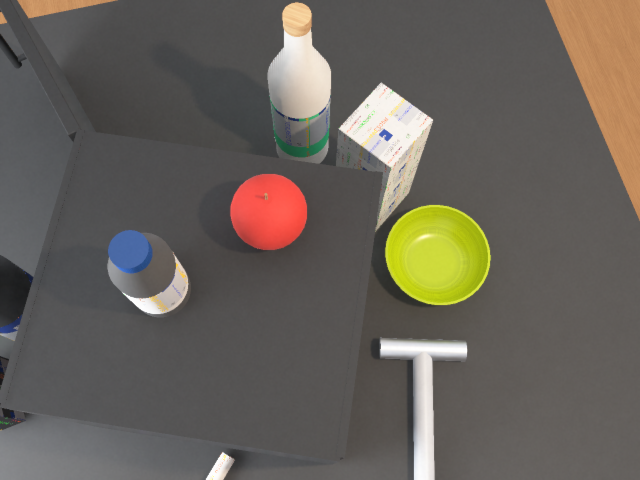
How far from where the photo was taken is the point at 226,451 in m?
0.86

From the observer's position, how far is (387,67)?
1037 mm

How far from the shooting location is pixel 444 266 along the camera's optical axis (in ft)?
3.06

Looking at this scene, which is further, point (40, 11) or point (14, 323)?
point (40, 11)

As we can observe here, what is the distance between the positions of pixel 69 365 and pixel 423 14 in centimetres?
75.8

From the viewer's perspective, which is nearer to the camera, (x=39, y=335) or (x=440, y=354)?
(x=39, y=335)

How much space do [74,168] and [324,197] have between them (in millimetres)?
242

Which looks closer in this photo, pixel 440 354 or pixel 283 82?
pixel 283 82

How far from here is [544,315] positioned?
0.92 metres

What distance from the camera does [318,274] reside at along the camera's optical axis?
0.63 metres

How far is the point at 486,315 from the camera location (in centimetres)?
91.7

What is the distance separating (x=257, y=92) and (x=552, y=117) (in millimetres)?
437

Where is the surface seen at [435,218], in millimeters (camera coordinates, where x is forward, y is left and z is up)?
(939, -158, 29)

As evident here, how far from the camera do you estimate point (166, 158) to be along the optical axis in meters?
0.66

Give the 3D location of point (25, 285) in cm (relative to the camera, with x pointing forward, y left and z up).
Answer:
(75.5, 32.3, -5.0)

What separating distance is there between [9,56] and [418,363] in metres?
0.67

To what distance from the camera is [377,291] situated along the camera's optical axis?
92.7 centimetres
